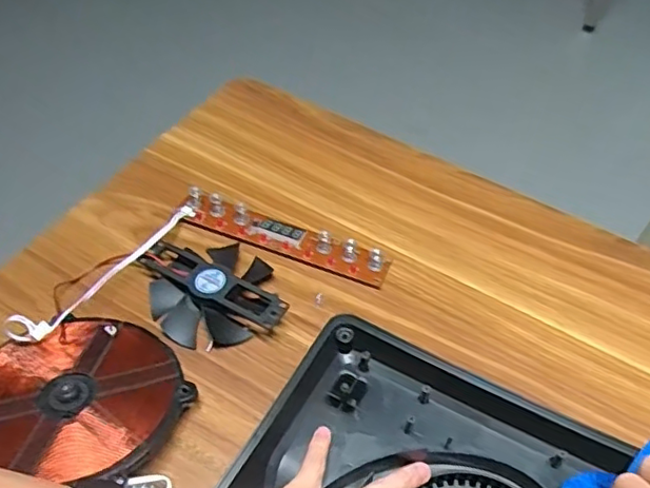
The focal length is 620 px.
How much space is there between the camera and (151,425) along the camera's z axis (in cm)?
43.2

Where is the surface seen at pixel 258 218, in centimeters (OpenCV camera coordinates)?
(-6.0, -2.1, 58.8)

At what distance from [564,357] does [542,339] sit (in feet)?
0.079

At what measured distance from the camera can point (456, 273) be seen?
57.0 centimetres

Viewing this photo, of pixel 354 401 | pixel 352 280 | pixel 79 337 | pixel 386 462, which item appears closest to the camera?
pixel 386 462

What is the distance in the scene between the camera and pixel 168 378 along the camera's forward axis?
18.44 inches

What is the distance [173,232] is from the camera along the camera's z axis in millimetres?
570

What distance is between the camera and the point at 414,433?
16.72 inches

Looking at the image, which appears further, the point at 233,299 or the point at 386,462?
the point at 233,299

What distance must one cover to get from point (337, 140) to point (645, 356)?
371 millimetres

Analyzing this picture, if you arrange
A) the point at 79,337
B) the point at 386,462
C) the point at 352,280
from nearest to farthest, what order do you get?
the point at 386,462, the point at 79,337, the point at 352,280

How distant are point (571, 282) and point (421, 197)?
0.169 meters

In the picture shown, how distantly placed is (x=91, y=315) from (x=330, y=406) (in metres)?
0.215

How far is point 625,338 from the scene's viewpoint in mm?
527

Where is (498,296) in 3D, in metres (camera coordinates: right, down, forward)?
(0.158, 0.049, 0.554)

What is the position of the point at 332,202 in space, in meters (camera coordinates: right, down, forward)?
(0.009, -0.038, 0.627)

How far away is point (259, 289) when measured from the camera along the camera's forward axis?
1.752ft

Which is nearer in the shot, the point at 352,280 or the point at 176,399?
the point at 176,399

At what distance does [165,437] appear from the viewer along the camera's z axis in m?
0.446

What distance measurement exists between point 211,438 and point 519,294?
0.982 ft

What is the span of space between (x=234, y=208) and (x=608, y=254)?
0.351m

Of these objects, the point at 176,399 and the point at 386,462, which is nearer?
the point at 386,462

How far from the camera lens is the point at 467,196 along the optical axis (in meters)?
0.636
